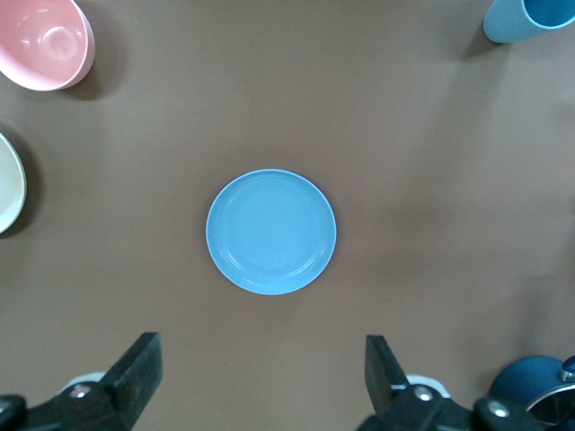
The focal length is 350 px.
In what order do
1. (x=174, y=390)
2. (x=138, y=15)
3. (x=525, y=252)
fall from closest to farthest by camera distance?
(x=138, y=15) < (x=525, y=252) < (x=174, y=390)

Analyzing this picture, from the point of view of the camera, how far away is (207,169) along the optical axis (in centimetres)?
53.5

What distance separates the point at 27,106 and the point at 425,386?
0.64m

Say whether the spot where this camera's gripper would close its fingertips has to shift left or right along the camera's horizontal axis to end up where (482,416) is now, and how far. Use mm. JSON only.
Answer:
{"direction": "right", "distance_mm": 63}

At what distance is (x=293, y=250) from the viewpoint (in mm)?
553

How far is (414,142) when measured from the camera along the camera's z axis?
1.713 feet

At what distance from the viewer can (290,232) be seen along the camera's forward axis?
548 millimetres

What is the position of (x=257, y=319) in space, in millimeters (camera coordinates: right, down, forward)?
(-55, 173, 586)

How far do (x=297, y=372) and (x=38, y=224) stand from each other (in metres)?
0.50

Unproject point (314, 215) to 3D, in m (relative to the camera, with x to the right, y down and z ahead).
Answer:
(0.037, -0.003, 0.539)

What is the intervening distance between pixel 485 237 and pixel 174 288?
511mm

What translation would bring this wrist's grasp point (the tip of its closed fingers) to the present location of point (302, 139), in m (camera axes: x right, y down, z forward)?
(0.030, -0.176, 0.360)

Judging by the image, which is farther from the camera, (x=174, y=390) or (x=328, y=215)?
(x=174, y=390)

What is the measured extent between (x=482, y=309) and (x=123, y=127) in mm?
645

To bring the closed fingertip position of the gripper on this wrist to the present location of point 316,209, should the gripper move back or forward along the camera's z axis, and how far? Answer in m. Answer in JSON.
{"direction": "forward", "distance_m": 0.373}

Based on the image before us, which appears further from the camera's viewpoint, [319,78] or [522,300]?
[522,300]

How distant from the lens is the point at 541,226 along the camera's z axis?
0.55 m

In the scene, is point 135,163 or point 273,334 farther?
point 273,334

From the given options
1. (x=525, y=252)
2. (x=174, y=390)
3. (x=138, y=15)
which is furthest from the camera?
(x=174, y=390)

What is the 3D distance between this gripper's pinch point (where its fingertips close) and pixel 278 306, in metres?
0.43

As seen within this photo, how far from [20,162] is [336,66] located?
49.0 cm

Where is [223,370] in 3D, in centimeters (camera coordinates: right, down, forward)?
(-11.7, 26.9, 60.7)

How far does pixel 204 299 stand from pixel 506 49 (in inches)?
23.45

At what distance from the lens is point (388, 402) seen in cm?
11.4

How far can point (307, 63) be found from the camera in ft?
1.64

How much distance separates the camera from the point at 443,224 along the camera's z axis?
54.7 centimetres

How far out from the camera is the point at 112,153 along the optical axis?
53.2cm
